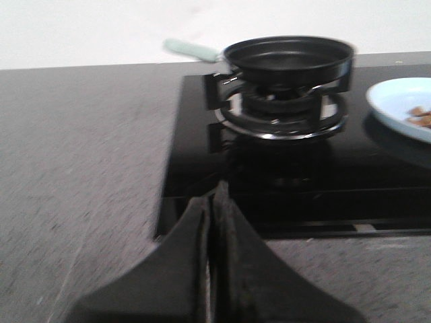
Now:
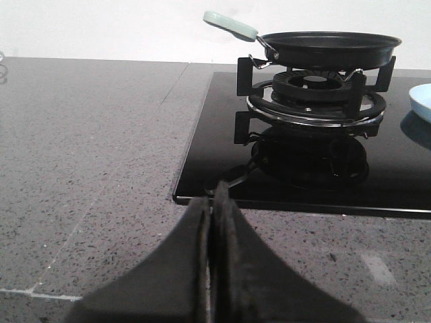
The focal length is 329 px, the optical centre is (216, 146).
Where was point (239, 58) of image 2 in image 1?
[205, 75]
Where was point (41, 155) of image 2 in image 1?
[21, 199]
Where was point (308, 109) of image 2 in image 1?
[274, 121]
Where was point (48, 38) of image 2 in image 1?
[8, 49]
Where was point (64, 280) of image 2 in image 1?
out of view
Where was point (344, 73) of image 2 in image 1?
[305, 87]
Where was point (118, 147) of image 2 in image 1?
[96, 181]
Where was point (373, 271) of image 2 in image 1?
hidden
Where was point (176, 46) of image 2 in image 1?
[142, 48]
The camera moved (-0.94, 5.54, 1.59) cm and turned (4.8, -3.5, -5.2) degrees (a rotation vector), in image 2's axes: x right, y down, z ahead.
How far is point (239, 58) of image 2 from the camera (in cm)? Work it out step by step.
In image 1: (205, 75)
Lens distortion: small
Corrected for the turn = (205, 75) rotated by (-4.8, 3.5, 5.2) degrees = (230, 104)
Shift in y = 104 - 58 = 46 px
Pixels from centre = 104 - 146 = -42 px
Depth = (focal length × move down - pixels from centre × move ahead) / shift = (329 × 5.54 - (-42) × 1.59) / 46 = (1822.66 - (-66.78)) / 46 = 1889.44 / 46 = 41.1 cm
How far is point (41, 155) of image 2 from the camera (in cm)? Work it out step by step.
In image 1: (21, 199)
Lens distortion: small
Corrected for the turn = (21, 199) rotated by (-4.8, 3.5, 5.2) degrees = (40, 209)
Shift in y = 209 - 155 = 54 px
Pixels from centre = 209 - 146 = 63 px
Depth = (focal length × move down - pixels from centre × move ahead) / shift = (329 × 5.54 - 63 × 1.59) / 54 = (1822.66 - 100.17) / 54 = 1722.49 / 54 = 31.9 cm
